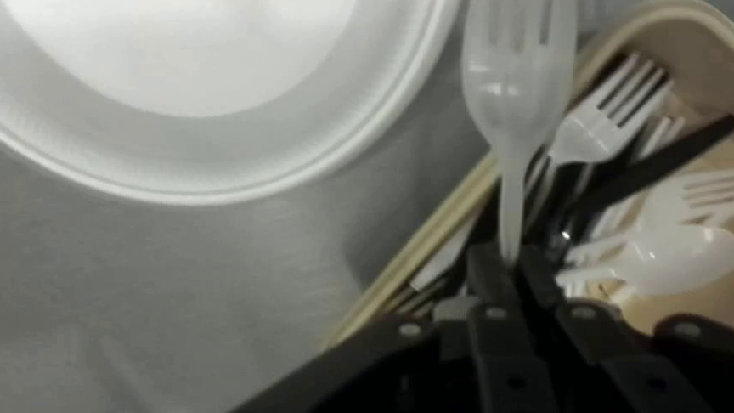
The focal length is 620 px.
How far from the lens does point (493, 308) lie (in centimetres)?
12.8

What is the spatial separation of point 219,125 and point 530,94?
159 millimetres

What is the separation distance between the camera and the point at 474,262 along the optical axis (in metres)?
0.158

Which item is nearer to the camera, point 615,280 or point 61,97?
point 61,97

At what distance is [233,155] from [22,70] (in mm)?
90

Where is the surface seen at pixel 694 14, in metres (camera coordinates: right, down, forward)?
(0.107, -0.063, 0.201)

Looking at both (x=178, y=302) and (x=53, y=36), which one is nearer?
(x=53, y=36)

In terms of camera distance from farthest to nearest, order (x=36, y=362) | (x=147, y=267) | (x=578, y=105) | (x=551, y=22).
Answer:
(x=36, y=362), (x=147, y=267), (x=578, y=105), (x=551, y=22)

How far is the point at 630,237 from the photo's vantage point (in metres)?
0.278

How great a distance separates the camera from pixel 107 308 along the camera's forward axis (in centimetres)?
33.9

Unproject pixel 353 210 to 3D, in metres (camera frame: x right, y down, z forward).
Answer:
(-0.006, 0.002, 0.302)

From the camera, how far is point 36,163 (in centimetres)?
26.3

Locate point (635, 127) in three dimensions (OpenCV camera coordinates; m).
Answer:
(0.109, -0.032, 0.251)

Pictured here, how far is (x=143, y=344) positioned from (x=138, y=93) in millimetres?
151

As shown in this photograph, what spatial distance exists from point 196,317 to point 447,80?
185mm

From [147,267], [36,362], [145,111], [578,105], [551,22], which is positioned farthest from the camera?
[36,362]

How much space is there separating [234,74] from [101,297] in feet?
0.494

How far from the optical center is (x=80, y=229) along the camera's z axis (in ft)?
1.031

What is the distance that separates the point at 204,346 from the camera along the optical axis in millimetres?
350

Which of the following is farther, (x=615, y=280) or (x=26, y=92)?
(x=615, y=280)

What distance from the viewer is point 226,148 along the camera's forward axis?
0.271 metres

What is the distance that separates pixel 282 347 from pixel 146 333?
0.245ft

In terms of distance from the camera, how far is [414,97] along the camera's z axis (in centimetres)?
27.1
